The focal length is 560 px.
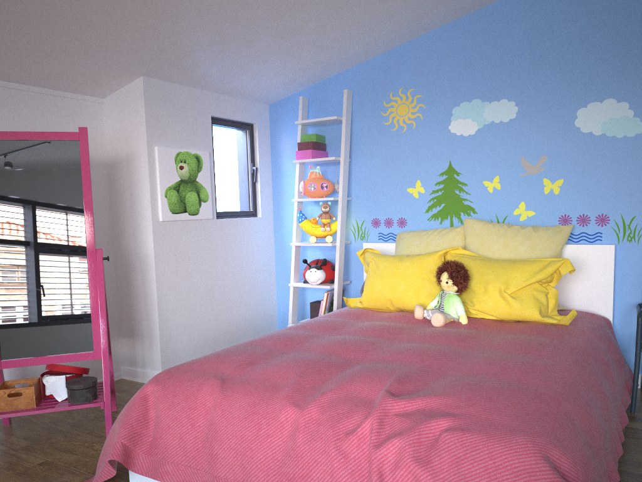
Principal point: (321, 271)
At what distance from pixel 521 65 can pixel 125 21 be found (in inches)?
86.3

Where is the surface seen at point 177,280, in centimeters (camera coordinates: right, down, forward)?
(-90, 5, 349)

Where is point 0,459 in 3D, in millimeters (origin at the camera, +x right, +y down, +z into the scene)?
(-1413, 828, 2445)

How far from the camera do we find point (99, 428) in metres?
2.76

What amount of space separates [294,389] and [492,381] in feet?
2.18

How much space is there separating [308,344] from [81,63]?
188cm

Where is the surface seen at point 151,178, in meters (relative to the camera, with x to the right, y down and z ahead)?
(-1.00, -0.55, 3.29)

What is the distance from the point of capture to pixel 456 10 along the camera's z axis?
3298 millimetres

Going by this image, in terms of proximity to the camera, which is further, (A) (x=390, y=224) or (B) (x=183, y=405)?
(A) (x=390, y=224)

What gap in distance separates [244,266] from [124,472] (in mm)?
1975

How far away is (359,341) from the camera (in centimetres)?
241

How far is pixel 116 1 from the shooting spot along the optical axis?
7.88 feet

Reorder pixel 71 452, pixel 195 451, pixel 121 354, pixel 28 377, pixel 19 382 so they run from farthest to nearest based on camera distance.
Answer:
pixel 121 354 → pixel 28 377 → pixel 19 382 → pixel 71 452 → pixel 195 451

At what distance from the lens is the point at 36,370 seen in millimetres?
3104

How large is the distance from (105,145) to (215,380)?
2.04 meters

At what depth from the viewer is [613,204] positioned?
3.09 m

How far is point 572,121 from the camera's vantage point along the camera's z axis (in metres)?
3.15

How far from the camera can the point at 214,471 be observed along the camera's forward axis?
72.9 inches

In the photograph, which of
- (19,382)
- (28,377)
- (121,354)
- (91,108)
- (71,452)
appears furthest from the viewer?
(121,354)

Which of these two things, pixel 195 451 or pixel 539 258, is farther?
pixel 539 258

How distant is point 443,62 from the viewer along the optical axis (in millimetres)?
3494

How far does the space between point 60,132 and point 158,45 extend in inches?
26.8

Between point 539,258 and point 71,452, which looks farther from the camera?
point 539,258
